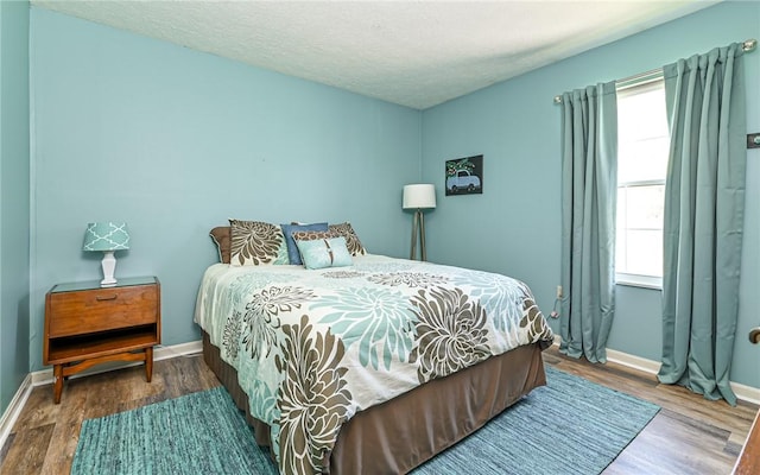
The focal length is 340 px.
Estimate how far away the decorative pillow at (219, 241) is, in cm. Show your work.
Opposite edges: (220, 226), (222, 263)
Real size ≈ 30.8 cm
Size in pixels = sqrt((222 - 220)^2 + (263 - 226)^2) = 37 px
Depth = focal length * real size / size in pixels = 340 * 30.8 / 37 = 283.0 cm
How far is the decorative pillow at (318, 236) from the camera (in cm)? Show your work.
Opposite edges: (293, 236), (341, 233)
Real size ≈ 40.4 cm
Size in pixels = sqrt((341 - 293)^2 + (236 - 233)^2) = 48 px
Depth = focal length * real size / size in pixels = 340 * 40.4 / 48 = 286.2 cm
